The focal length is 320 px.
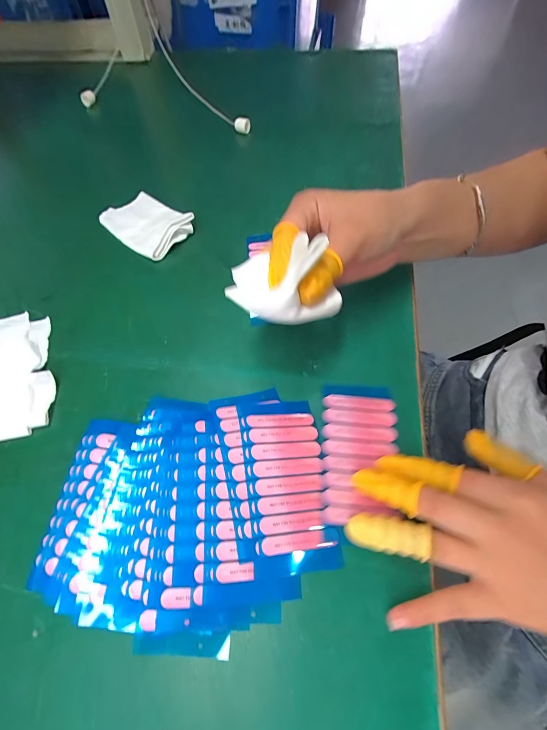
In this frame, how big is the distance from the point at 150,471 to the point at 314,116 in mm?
505

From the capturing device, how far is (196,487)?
198 mm

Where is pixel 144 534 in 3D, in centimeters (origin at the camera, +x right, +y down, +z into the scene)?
(-8.2, 10.8, 18.5)

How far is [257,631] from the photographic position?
0.567ft

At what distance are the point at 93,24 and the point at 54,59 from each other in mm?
105

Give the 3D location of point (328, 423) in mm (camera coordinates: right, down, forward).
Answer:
(40, 47, 238)

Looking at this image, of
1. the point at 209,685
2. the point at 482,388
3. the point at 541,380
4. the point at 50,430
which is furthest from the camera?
the point at 482,388

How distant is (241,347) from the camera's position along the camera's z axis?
0.283m

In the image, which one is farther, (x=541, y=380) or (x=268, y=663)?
(x=541, y=380)

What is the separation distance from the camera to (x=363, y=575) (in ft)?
0.625

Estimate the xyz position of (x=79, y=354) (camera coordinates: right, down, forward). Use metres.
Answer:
(-0.175, -0.006, 0.282)

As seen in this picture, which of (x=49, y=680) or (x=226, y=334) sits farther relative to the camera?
(x=226, y=334)

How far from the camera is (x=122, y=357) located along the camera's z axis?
0.912ft

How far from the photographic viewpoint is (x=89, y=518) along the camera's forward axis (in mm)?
195

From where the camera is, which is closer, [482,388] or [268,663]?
[268,663]

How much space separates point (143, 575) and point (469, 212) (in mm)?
349

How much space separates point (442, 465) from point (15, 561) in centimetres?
28.6

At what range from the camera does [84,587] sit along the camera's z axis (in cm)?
17.3

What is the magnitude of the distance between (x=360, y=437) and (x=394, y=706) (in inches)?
6.03

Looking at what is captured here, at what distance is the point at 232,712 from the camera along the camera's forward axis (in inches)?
6.14

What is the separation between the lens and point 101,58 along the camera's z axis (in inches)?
24.25

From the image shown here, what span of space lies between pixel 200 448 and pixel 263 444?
44 mm

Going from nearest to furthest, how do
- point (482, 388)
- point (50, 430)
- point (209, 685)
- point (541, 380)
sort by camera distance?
point (209, 685) < point (50, 430) < point (541, 380) < point (482, 388)
